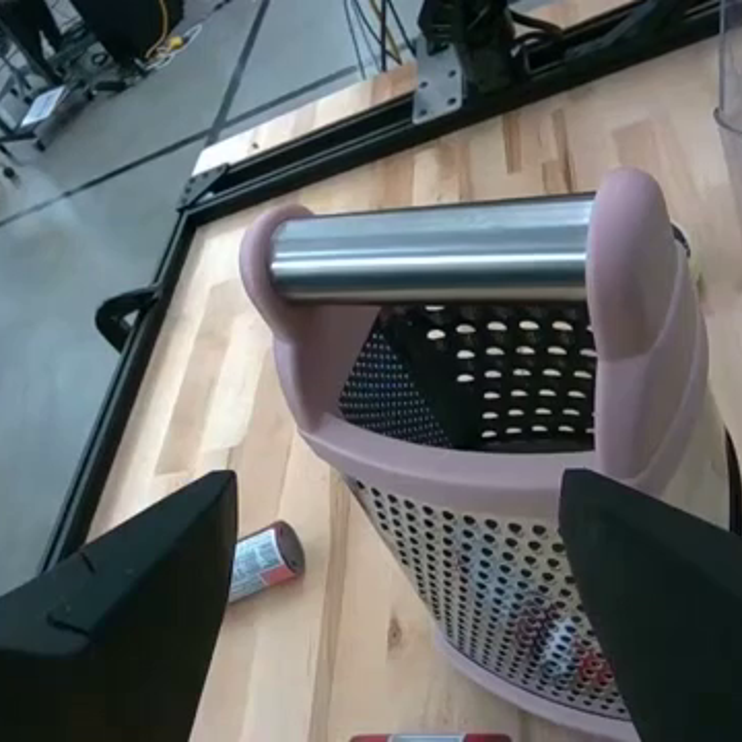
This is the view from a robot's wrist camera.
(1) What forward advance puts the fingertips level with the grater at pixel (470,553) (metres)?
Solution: Depth-wise, along the approach, the grater at pixel (470,553) lies in front of the fingers by 0.076 metres.
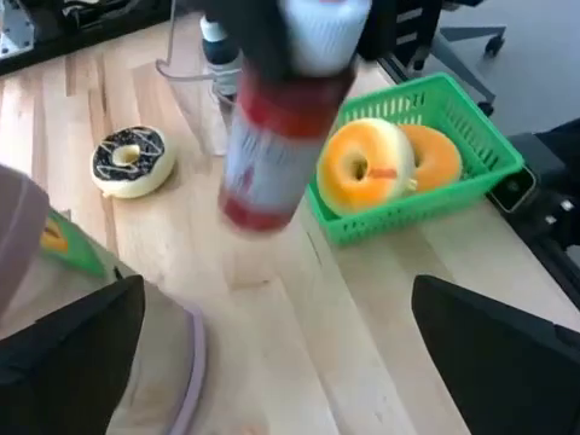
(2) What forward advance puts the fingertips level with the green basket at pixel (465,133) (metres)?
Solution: Depth-wise, along the approach, the green basket at pixel (465,133) lies in front of the fingers by 0.228 metres.
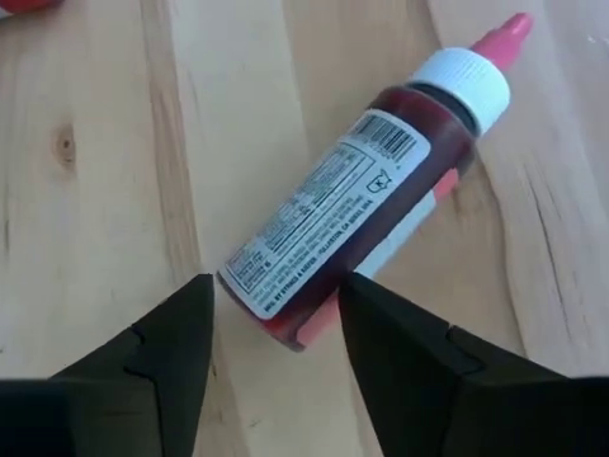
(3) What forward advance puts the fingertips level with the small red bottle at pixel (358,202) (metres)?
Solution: Depth-wise, along the approach, the small red bottle at pixel (358,202) lies in front of the fingers by 0.005 metres.
